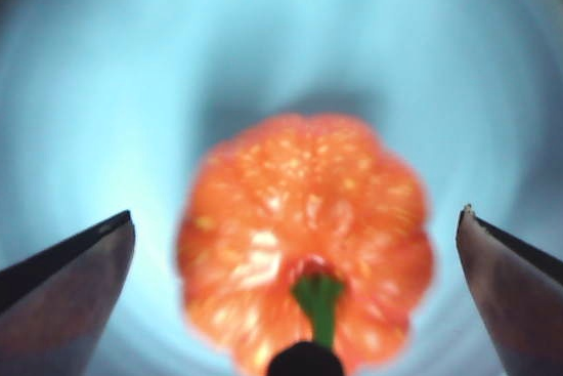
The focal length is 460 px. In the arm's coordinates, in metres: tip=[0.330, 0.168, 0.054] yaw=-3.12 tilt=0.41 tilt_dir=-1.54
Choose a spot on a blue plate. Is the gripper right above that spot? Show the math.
Blue plate: pixel (269, 23)
Going straight down, the gripper lands at: (297, 222)
Offset right in the picture ≈ -0.012 m
Offset up in the picture ≈ 0.070 m
Picture right, in the arm's axes = (cos(yaw), sin(yaw)) = (cos(-3.12), sin(-3.12)) = (-1.000, -0.022)
Picture up, in the arm's axes = (-sin(yaw), cos(yaw)) = (0.022, -1.000)
Move = offset right × picture right + offset up × picture up = -0.012 × (-1.000, -0.022) + 0.070 × (0.022, -1.000) = (0.014, -0.070) m
Goal = tip + move = (0.330, 0.168) + (0.014, -0.070) = (0.344, 0.098) m
Length of the move = √(0.014² + (-0.070)²) = 0.071 m
Lined up (within 0.02 m)? 0.071 ≥ 0.02, so no
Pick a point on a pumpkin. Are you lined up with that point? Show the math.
Pumpkin: pixel (305, 239)
Going straight down, the gripper lands at: (297, 222)
Offset right in the picture ≈ 0.002 m
Offset up in the picture ≈ -0.004 m
Picture right, in the arm's axes = (cos(yaw), sin(yaw)) = (cos(-3.12), sin(-3.12)) = (-1.000, -0.022)
Picture up, in the arm's axes = (-sin(yaw), cos(yaw)) = (0.022, -1.000)
Move = offset right × picture right + offset up × picture up = 0.002 × (-1.000, -0.022) + (-0.004) × (0.022, -1.000) = (-0.002, 0.004) m
Goal = tip + move = (0.330, 0.168) + (-0.002, 0.004) = (0.328, 0.172) m
Length of the move = √((-0.002)² + 0.004²) = 0.004 m
Lined up (within 0.02 m)? 0.004 < 0.02, so yes
